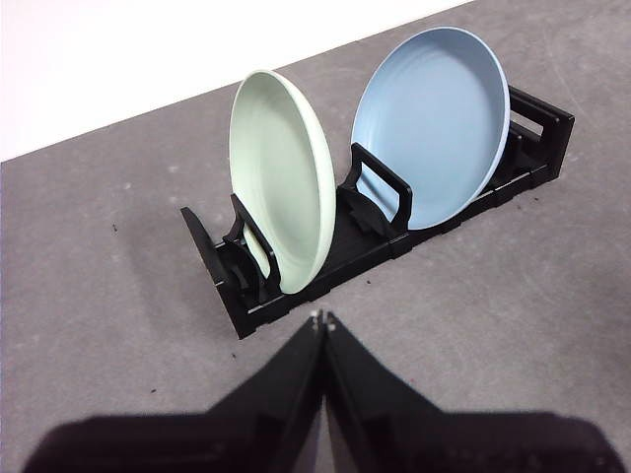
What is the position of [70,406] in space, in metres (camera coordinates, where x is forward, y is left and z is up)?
(0.390, 0.219, -0.147)

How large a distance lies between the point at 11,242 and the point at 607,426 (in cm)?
65.1

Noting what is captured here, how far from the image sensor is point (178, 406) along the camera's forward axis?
37.7 centimetres

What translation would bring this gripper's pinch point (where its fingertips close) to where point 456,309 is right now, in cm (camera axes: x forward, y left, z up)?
(27.5, -12.2, -3.9)

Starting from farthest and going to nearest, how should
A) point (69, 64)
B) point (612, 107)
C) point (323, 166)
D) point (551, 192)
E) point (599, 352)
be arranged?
1. point (69, 64)
2. point (612, 107)
3. point (551, 192)
4. point (599, 352)
5. point (323, 166)

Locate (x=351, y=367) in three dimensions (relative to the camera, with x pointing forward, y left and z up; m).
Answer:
(0.095, -0.006, -0.028)

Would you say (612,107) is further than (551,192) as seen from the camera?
Yes

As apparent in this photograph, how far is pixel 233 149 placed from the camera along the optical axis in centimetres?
46.4

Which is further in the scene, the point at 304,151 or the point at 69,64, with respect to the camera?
the point at 69,64

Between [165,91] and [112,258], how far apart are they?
356mm

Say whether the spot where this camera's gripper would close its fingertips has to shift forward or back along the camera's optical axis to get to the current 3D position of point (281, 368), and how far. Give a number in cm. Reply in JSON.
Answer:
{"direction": "back", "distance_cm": 3.8}

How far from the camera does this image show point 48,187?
631 mm

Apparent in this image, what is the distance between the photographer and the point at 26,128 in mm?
686

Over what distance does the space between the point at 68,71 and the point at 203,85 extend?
0.20 m

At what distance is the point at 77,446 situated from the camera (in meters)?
0.05

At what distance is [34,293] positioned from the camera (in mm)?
492

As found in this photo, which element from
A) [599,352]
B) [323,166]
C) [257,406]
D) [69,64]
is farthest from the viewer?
[69,64]

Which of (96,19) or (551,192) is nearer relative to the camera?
(551,192)

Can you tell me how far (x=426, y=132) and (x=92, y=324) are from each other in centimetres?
39.5

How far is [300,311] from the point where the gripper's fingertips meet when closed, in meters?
0.30

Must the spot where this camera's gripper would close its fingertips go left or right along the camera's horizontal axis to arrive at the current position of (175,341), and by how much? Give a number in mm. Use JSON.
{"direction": "left", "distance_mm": 139}

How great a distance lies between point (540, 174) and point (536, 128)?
82mm

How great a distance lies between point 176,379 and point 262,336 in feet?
0.27

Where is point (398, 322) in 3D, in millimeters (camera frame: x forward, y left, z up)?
(407, -69, -78)

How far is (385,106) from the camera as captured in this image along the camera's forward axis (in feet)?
1.65

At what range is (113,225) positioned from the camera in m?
0.56

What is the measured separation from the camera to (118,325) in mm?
446
